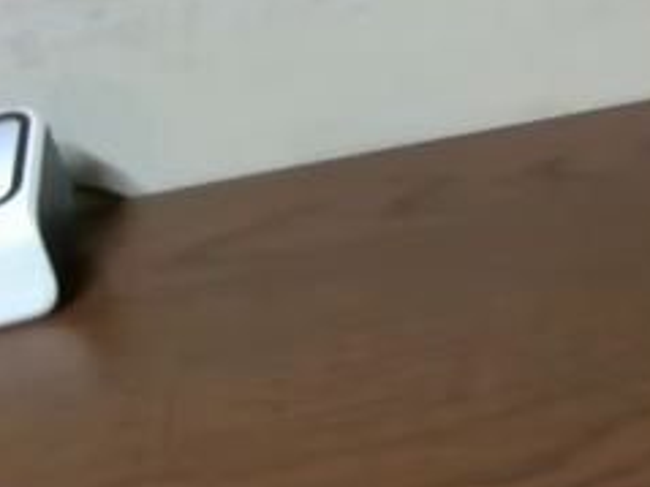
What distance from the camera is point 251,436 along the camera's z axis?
385 millimetres

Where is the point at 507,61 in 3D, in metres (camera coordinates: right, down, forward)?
(0.125, -0.124, 0.592)

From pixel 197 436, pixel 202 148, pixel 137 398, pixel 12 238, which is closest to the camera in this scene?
pixel 197 436

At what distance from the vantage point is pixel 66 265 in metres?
0.552

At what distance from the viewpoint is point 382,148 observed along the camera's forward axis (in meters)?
0.626

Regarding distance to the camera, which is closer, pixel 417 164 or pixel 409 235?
pixel 409 235

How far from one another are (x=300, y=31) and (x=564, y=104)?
18.8 centimetres

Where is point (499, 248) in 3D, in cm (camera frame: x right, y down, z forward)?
(9.4, 0.3, 46.8)

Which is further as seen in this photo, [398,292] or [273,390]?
[398,292]

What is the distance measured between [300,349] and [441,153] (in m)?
0.215

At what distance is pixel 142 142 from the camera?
63.2 centimetres

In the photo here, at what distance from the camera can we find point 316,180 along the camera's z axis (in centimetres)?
60.3

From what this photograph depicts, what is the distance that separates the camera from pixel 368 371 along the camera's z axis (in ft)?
1.328

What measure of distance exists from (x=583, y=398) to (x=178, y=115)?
0.370 meters

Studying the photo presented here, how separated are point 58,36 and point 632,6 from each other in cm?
37.5

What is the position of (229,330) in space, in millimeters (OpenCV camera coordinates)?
(-46, 45, 463)

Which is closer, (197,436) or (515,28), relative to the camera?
(197,436)

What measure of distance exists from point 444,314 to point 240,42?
0.853ft

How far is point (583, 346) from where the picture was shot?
377mm

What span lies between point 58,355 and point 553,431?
0.271 m

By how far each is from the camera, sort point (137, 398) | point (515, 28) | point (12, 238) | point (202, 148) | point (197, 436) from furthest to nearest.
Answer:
point (202, 148), point (515, 28), point (12, 238), point (137, 398), point (197, 436)

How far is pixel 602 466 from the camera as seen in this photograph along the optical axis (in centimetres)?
31.4

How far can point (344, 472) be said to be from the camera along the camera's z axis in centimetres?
35.1
